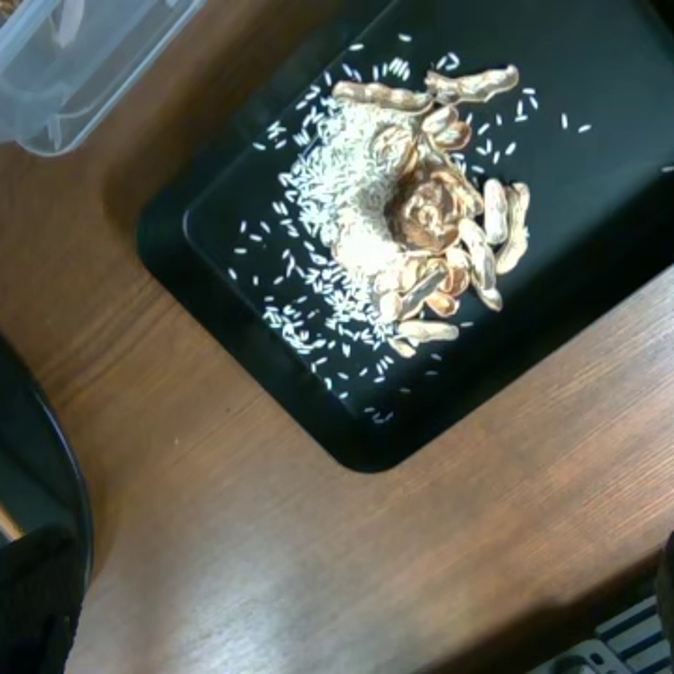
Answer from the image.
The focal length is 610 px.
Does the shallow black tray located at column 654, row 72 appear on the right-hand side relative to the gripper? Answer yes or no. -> yes
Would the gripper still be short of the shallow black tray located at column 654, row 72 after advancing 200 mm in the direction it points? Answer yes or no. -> yes
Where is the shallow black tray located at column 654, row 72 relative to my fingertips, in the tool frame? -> right 135 mm / up 66 mm / forward 242 mm
